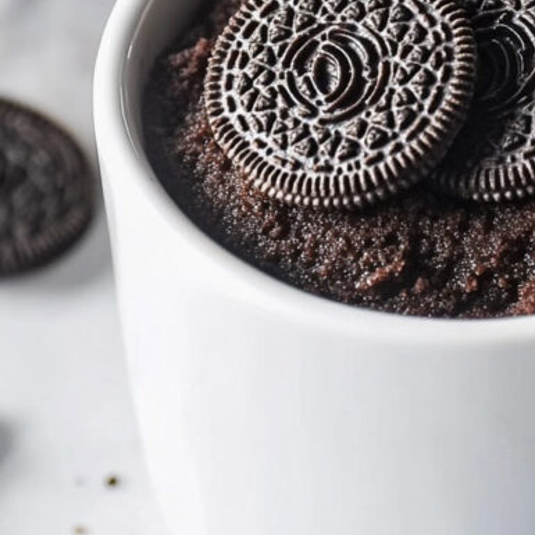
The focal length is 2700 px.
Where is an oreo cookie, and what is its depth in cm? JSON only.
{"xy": [342, 81], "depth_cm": 43.1}
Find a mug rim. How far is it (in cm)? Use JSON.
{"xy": [453, 328], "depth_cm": 41.2}
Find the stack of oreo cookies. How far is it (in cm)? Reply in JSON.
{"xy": [417, 77], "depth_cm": 42.8}
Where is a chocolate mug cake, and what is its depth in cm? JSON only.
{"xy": [439, 220], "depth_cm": 43.1}
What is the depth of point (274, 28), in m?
0.44
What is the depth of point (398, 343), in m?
0.41
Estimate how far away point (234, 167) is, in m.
0.44
